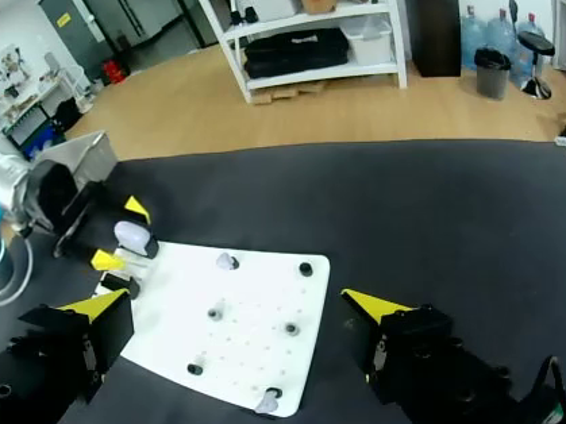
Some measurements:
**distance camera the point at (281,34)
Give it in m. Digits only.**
1.89

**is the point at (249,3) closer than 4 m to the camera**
yep

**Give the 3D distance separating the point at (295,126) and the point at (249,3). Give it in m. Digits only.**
1.07

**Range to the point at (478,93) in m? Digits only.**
1.45

